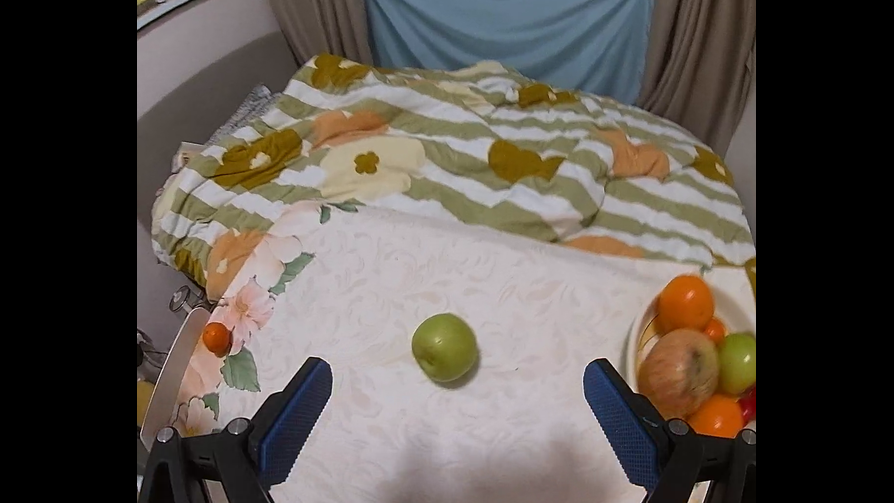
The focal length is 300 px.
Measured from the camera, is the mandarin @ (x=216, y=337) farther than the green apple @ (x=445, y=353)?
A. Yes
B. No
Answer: A
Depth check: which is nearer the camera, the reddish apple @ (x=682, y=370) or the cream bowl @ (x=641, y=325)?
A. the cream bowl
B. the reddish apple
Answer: B
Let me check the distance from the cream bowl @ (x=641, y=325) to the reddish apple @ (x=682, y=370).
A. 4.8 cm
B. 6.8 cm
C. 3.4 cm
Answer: B
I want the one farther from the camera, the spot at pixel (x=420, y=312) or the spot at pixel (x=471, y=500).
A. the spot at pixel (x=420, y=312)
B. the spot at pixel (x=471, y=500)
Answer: A
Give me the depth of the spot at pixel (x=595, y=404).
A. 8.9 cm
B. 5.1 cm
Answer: A
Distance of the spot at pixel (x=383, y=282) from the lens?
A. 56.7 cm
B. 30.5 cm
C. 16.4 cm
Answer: B
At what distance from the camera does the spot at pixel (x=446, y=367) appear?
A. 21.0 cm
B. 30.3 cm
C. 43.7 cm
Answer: A
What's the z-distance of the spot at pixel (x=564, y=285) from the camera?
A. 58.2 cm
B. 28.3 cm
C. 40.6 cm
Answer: B
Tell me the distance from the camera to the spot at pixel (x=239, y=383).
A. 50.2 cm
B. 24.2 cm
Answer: B
